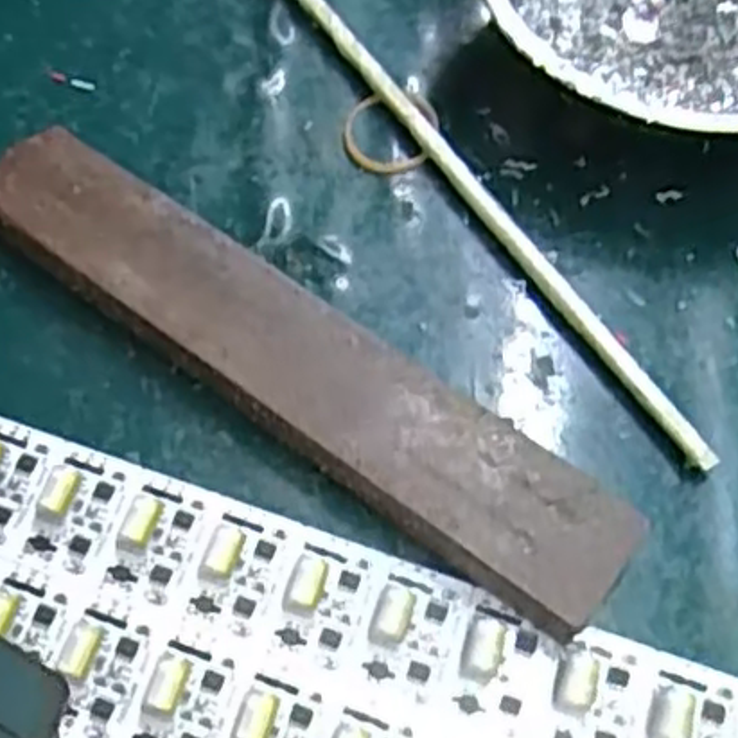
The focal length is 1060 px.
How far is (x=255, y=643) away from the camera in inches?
10.01

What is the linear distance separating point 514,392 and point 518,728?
0.087 m

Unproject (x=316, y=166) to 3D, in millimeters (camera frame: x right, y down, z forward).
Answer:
(-16, -60, 318)

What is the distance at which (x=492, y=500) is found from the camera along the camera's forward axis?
260 mm

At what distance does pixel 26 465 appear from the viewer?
0.891ft

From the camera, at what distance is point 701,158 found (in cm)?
32.4

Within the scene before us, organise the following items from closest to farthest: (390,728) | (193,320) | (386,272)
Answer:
(390,728), (193,320), (386,272)

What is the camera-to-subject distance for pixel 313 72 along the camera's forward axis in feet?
1.098

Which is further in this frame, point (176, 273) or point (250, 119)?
point (250, 119)

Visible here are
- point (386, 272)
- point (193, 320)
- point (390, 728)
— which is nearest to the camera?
point (390, 728)

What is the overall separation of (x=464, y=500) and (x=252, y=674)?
0.066m

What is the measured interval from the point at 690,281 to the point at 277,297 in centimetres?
11.7

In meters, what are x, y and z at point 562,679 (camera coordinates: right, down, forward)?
(0.045, 0.072, 0.251)

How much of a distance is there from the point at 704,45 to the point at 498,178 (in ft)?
0.253

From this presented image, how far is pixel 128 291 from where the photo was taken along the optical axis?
279 millimetres

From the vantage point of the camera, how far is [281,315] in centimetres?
27.9

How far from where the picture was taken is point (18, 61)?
338 millimetres

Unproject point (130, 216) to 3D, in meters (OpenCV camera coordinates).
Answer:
(-0.066, -0.042, 0.291)

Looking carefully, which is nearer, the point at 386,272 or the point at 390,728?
the point at 390,728

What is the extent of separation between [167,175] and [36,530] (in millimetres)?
115

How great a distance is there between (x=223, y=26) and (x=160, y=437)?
144 millimetres

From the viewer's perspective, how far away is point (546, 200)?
0.317 m
